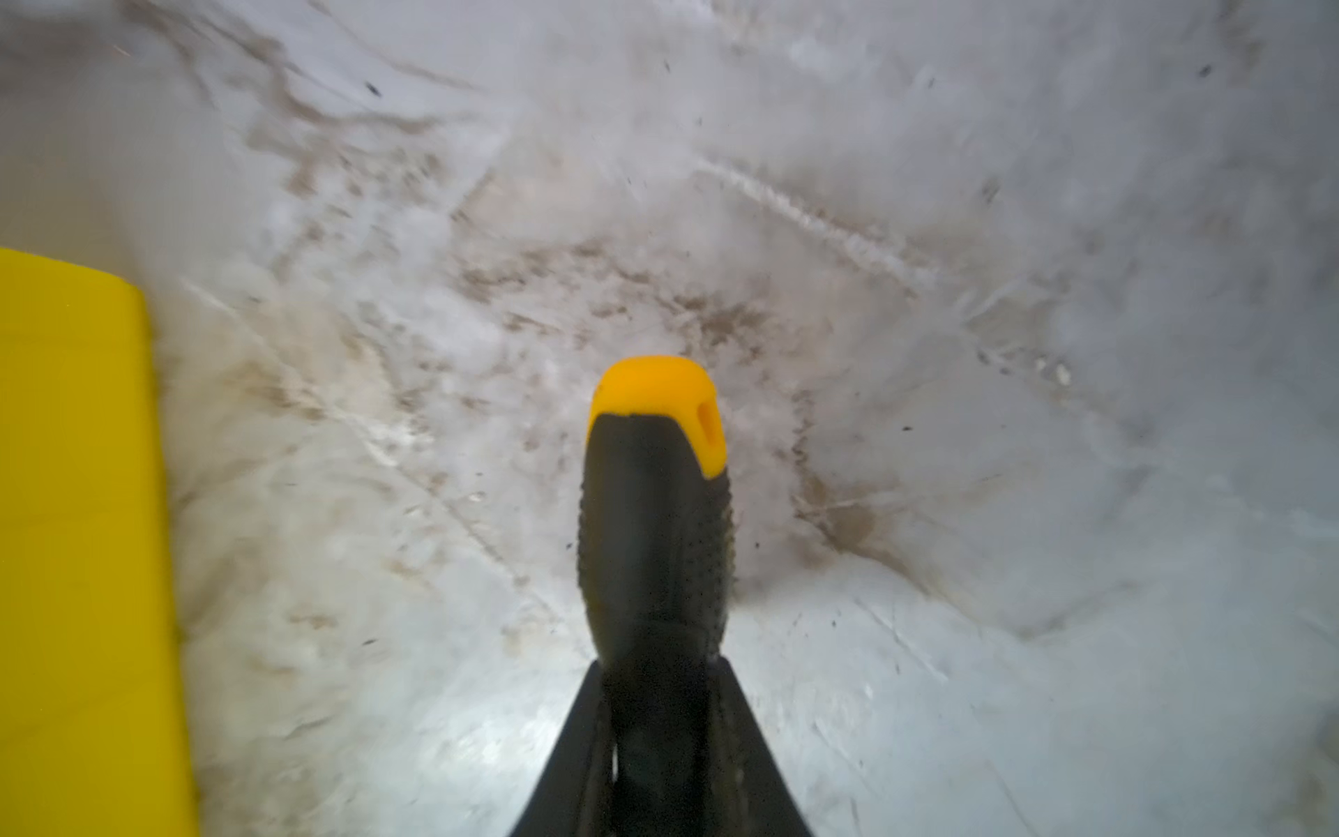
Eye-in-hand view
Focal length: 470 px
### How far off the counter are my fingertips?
approximately 36 millimetres

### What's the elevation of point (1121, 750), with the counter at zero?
approximately 0 millimetres

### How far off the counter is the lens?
approximately 128 millimetres

